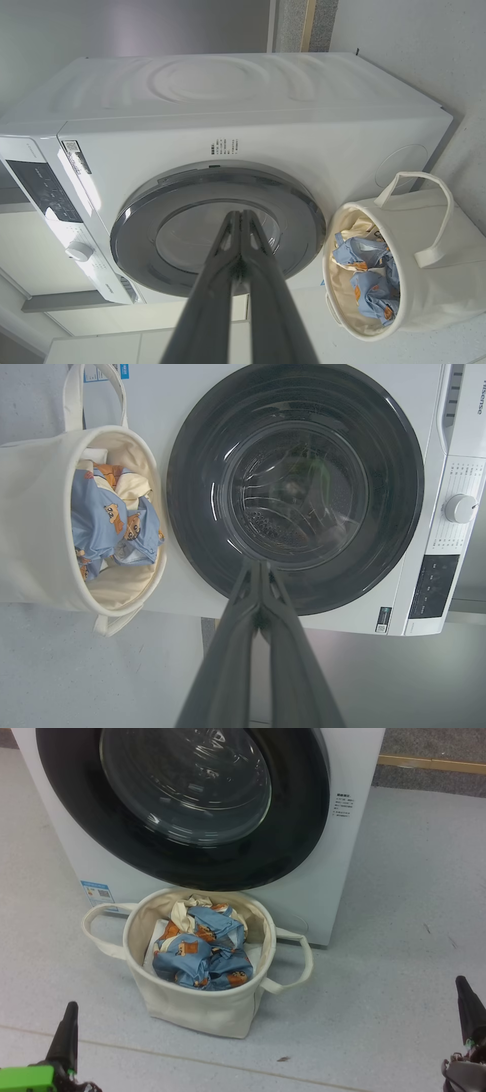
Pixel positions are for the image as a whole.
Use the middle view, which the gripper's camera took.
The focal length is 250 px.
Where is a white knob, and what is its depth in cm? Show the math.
Location: (460, 508)
Endpoints: (453, 521), (465, 494)
Size in pixels = sqrt((465 - 453)^2 + (521 - 494)^2) = 30 px
Physical size ≈ 5.4 cm
Distance = focal length * physical size / size in pixels = 250 * 5.4 / 30 = 45.0 cm
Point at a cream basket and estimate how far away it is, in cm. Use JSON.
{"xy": [15, 516], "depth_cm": 31.4}
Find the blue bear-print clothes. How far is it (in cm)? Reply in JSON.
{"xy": [106, 521], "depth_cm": 34.7}
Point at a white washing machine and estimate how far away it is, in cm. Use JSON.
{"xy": [470, 420], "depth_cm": 42.1}
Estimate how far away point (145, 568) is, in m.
0.513
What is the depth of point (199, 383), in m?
0.458
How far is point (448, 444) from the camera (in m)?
0.436
